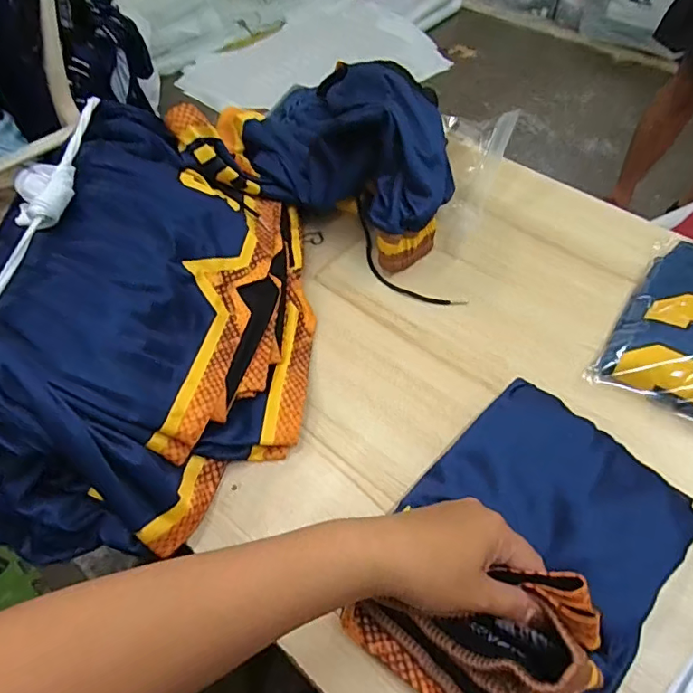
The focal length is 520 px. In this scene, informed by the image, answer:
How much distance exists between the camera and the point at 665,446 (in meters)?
0.462

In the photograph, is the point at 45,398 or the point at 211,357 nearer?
the point at 45,398

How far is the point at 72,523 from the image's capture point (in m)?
0.407

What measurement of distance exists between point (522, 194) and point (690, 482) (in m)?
0.376

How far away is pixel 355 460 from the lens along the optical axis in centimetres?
47.1

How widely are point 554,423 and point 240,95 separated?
2.306 m

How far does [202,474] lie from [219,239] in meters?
0.228

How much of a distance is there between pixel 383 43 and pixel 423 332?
95.54 inches

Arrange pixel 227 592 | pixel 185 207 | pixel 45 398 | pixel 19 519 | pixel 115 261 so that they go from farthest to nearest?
pixel 185 207, pixel 115 261, pixel 19 519, pixel 45 398, pixel 227 592

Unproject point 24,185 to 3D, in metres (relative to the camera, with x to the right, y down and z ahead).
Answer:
(-0.297, -0.148, 0.481)

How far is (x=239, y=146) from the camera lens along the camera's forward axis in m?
0.622

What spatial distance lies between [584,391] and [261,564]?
354 mm

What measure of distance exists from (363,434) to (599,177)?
194.3 centimetres

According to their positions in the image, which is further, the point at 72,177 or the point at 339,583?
the point at 72,177

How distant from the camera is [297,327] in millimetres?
541

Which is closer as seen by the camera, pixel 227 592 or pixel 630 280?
pixel 227 592

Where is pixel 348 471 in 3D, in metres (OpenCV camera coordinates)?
(0.002, 0.112, 0.465)

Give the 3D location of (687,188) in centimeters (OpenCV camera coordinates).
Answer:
(117.7, -54.5, 179.7)

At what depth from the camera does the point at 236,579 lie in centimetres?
27.0

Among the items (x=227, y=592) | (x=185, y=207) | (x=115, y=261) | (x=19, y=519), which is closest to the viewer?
(x=227, y=592)

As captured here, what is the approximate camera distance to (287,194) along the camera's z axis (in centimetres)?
62.1

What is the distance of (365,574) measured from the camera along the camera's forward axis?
29.3cm

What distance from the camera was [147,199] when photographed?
516mm
